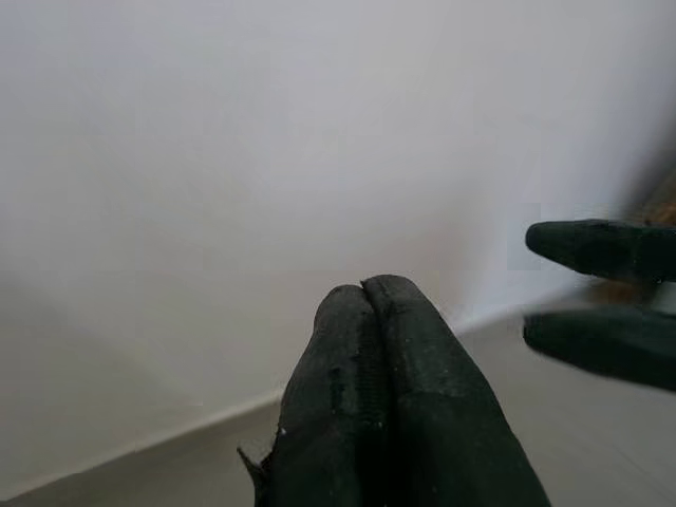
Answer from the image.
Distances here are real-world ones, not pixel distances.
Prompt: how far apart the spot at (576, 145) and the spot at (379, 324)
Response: Around 95.0 centimeters

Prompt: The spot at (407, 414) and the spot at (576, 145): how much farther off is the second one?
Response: Around 80.9 centimeters

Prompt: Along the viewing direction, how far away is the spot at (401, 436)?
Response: Around 6.0 centimeters

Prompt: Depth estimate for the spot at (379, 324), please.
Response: Around 7.7 centimeters

